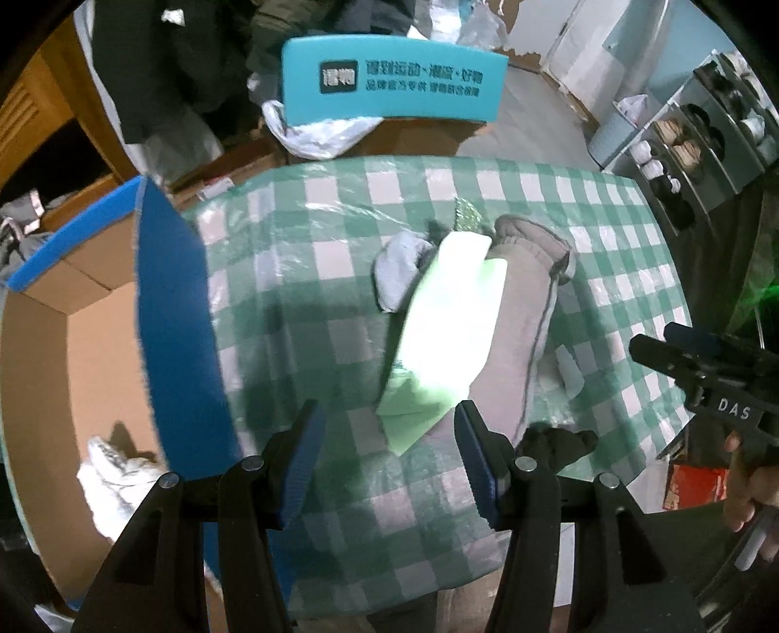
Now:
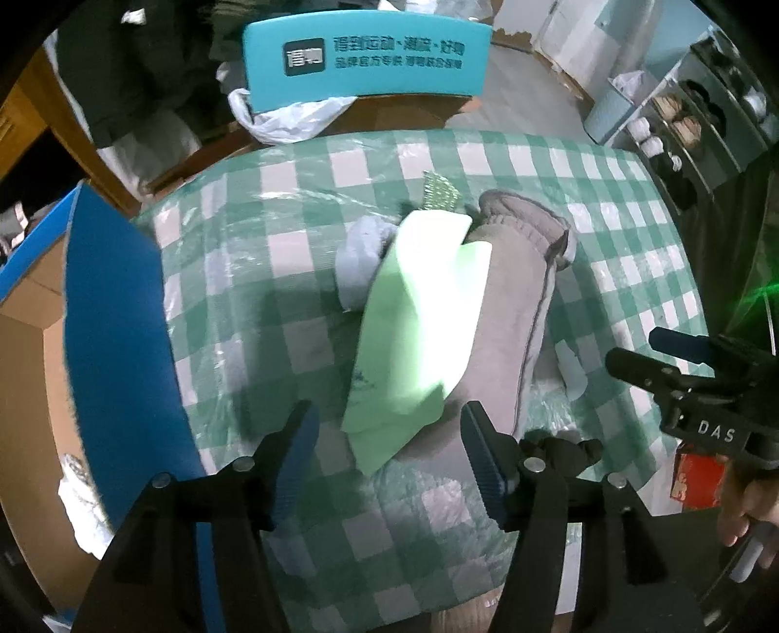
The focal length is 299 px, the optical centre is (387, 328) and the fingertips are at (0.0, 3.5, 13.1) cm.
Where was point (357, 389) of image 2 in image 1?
[395, 376]
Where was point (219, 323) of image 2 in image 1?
[268, 316]
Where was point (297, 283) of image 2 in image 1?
[339, 285]
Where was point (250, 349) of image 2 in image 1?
[298, 341]
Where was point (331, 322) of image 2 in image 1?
[369, 321]
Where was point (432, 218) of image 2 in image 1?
[463, 239]
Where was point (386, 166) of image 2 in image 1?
[415, 188]
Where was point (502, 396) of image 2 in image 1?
[511, 391]
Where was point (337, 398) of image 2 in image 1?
[372, 387]
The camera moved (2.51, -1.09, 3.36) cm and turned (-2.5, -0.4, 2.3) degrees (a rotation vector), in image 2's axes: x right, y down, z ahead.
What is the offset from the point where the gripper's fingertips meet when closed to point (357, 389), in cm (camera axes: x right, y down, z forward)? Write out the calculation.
Match in image 1: (395, 376)
Lens distortion: small
Corrected for the turn = (395, 376) rotated by (2.5, 0.4, -2.3) degrees = (399, 362)
Parallax in x = 399 − 357 = 42 px
Pixels from centre = 399 − 387 = 12 px
Depth = (focal length × move right − pixels from centre × move ahead) ÷ parallax = (299 × 2.51 − 12 × 3.36) ÷ 42 = (750.49 − 40.32) ÷ 42 = 710.17 ÷ 42 = 16.9 cm
Right of the camera ≈ -1.8 cm
Down from the camera ≈ 3.6 cm
Offset = (right, down, depth) − fingertips = (-1.8, 3.6, 16.9) − (0.0, 3.5, 13.1) = (-1.8, 0.1, 3.8) cm
Between the fingers? no
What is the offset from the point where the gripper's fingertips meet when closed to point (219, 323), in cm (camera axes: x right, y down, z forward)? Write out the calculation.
Match in image 1: (268, 316)
Lens distortion: too large to triangulate
Estimated depth ≈ 18.1 cm
Right of the camera ≈ -11.5 cm
Down from the camera ≈ -0.3 cm
Offset = (right, down, depth) − fingertips = (-11.5, -0.3, 18.1) − (0.0, 3.5, 13.1) = (-11.5, -3.8, 5.0) cm
Between the fingers? no
